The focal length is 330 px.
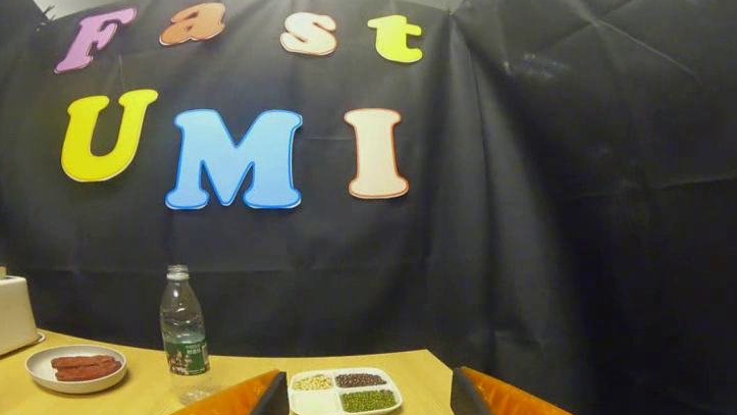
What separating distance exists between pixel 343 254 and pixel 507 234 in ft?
1.332

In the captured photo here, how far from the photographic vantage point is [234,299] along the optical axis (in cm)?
73.0

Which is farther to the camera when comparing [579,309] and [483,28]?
[483,28]

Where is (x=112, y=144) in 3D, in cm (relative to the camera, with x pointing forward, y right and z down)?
(71.5, -70.8, -22.7)

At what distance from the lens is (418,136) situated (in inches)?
35.50

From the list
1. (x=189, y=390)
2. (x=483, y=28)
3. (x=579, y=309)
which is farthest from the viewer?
(x=483, y=28)

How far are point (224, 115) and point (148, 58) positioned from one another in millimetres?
415

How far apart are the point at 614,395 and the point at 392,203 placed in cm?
74.7

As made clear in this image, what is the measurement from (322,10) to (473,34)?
0.517m

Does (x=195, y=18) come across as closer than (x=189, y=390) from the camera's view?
No

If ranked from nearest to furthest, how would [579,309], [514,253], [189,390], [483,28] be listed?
[189,390] → [579,309] → [514,253] → [483,28]

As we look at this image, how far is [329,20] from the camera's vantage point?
946 millimetres

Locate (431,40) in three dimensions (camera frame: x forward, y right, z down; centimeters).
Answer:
(98.5, 20.4, -65.4)

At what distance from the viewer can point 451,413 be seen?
13.47 inches

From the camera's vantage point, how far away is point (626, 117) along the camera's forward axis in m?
0.482

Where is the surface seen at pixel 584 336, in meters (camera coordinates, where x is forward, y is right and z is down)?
(0.546, 0.457, 0.299)

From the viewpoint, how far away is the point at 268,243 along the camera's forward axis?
77.9 cm

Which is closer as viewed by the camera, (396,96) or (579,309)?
(579,309)

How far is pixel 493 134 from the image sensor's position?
0.843 meters

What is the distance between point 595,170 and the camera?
1.886ft

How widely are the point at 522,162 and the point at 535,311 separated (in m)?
0.418

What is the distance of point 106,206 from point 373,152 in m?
0.737

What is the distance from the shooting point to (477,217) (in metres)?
0.821
